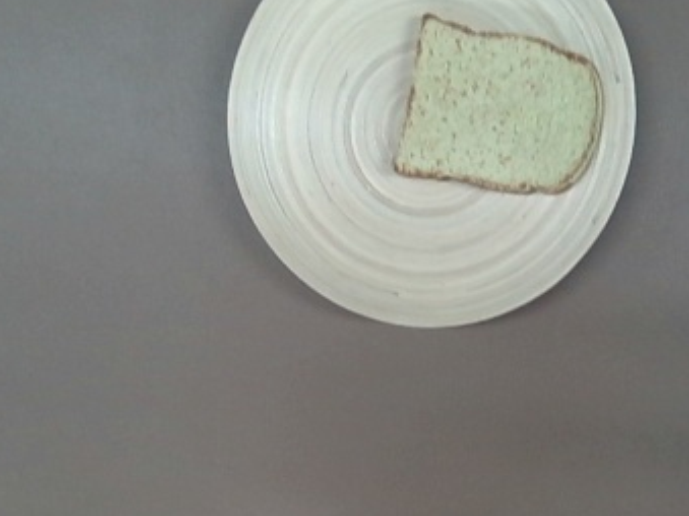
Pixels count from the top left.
(1) In a left-to-right mirrored copy of this picture, which half holds the toast: left or right?
Solution: Left.
(2) Pushed sideways the long way to the frame's border, which border does the toast hit, right or left?
Solution: Left.
